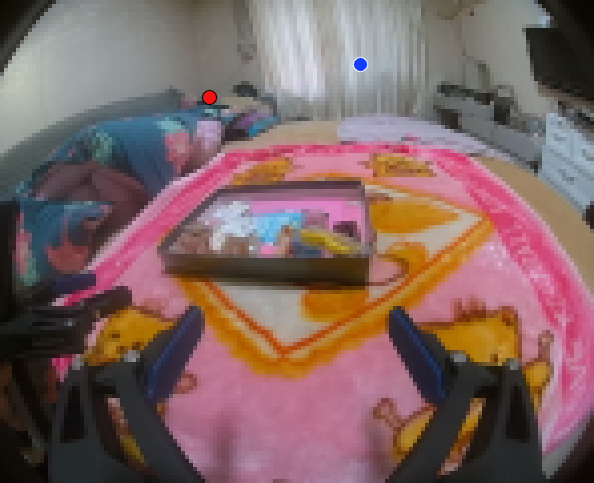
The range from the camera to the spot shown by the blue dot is 1.940 meters.
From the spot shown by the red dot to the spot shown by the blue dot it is 1.863 meters.
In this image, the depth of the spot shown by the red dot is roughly 2.260 meters.
